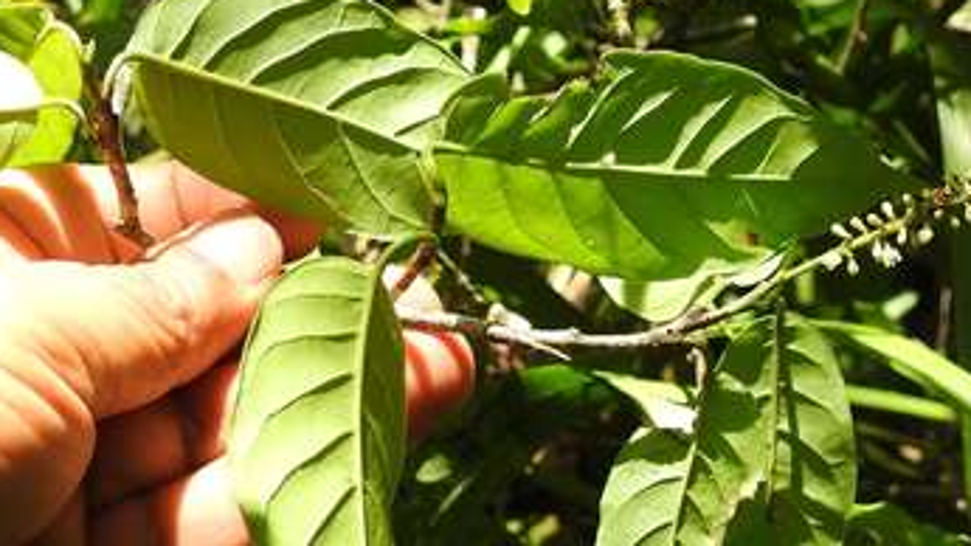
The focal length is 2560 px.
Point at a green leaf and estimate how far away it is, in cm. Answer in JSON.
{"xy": [651, 170], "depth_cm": 42.5}
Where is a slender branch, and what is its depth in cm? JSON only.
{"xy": [862, 232], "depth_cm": 44.0}
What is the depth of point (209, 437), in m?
0.489
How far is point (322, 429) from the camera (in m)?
0.408
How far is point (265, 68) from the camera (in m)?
0.424
